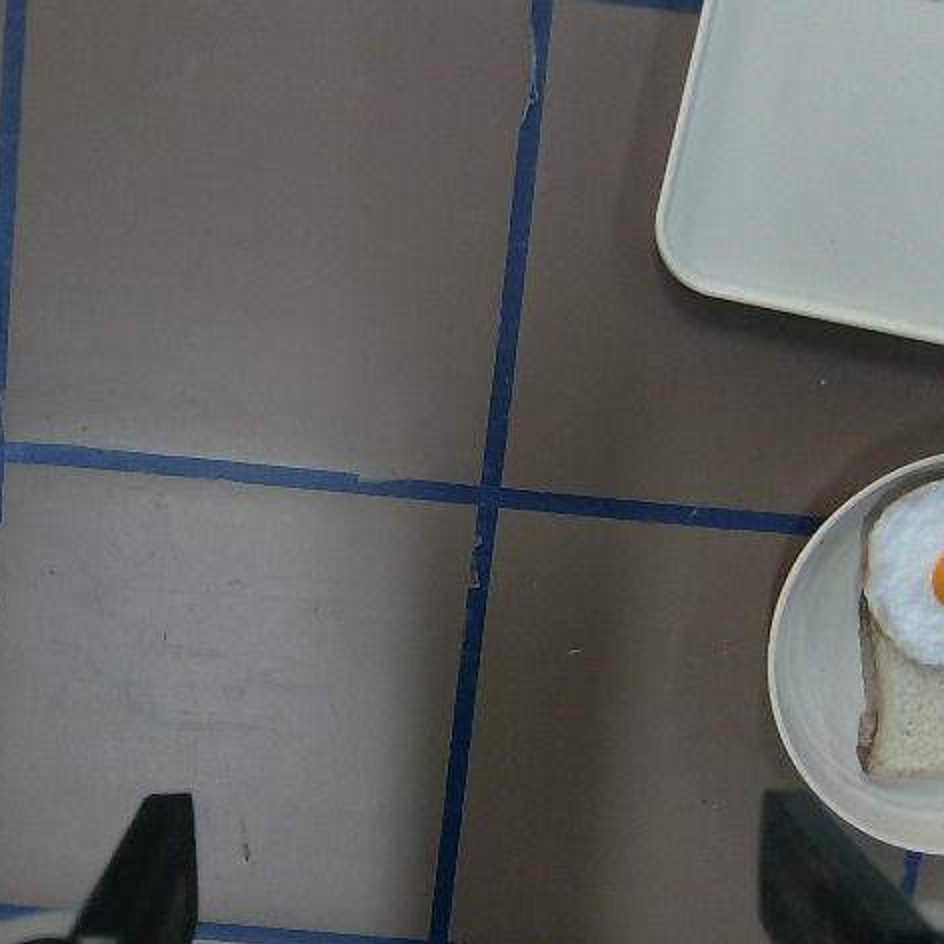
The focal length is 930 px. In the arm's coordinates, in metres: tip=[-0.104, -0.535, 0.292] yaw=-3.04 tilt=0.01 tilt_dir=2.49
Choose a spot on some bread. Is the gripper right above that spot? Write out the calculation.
Bread: at (933, 719)
Where the gripper would land: (418, 532)
Error right in the image ≈ 0.249 m
Error up in the image ≈ -0.091 m
Image right, in the arm's axes = (cos(yaw), sin(yaw)) = (cos(-3.04), sin(-3.04)) = (-0.995, -0.101)
Image up, in the arm's axes = (-sin(yaw), cos(yaw)) = (0.101, -0.995)
Move = error right · image right + error up · image up = 0.249 · (-0.995, -0.101) + (-0.091) · (0.101, -0.995) = (-0.257, 0.065) m
New position = tip + move = (-0.104, -0.535) + (-0.257, 0.065) = (-0.361, -0.470) m
Distance to move = √((-0.257)² + 0.065²) = 0.265 m
Lined up (within 0.02 m)? 0.265 ≥ 0.02, so no
